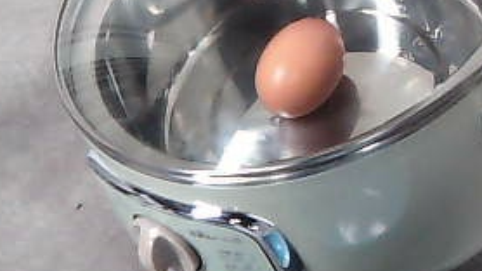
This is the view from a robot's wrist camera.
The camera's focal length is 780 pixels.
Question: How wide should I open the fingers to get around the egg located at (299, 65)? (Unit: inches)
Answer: 2.1 inches.

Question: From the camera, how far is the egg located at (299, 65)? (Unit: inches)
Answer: 15.9 inches.

